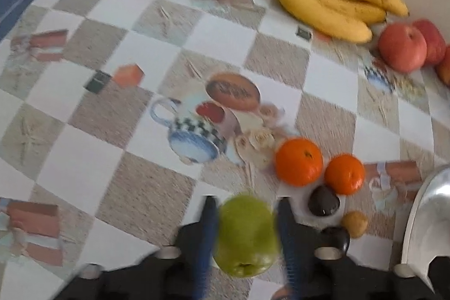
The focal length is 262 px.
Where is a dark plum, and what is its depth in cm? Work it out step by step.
Position in the image: (323, 201)
Endpoints: (311, 213), (334, 191)
Size in pixels = sqrt((334 - 311)^2 + (213 - 191)^2) = 32 px
True size: about 2.6 cm
Depth = focal length * true size / size in pixels = 262 * 2.6 / 32 = 21.3 cm
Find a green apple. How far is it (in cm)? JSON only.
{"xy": [247, 241], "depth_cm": 11.4}
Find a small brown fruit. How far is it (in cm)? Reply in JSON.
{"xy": [354, 224], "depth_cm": 19.4}
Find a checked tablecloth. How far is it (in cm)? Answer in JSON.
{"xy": [104, 107], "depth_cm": 21.2}
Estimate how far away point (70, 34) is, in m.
0.24
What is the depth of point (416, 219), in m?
0.23
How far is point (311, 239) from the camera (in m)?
0.09
